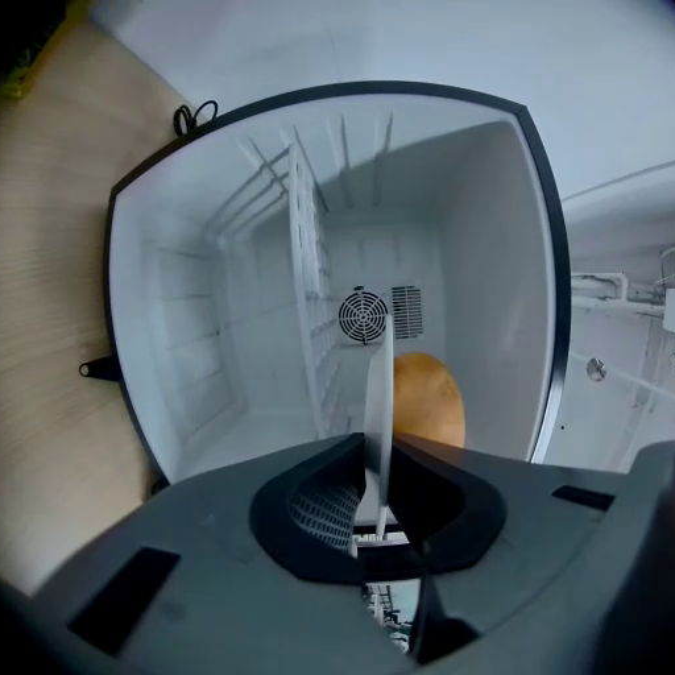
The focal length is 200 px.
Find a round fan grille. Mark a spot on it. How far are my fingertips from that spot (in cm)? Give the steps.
Where the fingertips would meet: pixel (379, 427), depth ≈ 11.0 cm
Round fan grille: pixel (364, 313), depth ≈ 30.9 cm
Ahead = object depth - fingertip depth = 30.9 - 11.0 = 19.9 cm
Right of the fingertips ≈ -1.0 cm
Down from the fingertips ≈ -9.0 cm
Distance = √(ahead² + right² + down²) = √(19.9² + (-1.0)² + (-9.0)²) = 21.9 cm
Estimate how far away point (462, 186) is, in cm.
18.8
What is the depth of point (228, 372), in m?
0.302
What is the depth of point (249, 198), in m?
0.194
